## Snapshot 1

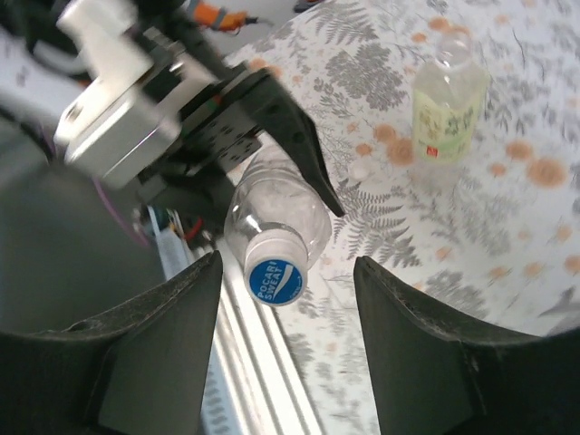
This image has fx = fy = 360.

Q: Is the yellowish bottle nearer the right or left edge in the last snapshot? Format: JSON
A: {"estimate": "right"}
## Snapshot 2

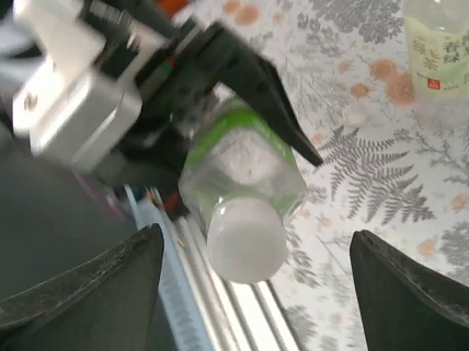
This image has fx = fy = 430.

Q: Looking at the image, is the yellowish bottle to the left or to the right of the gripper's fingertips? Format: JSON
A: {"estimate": "right"}
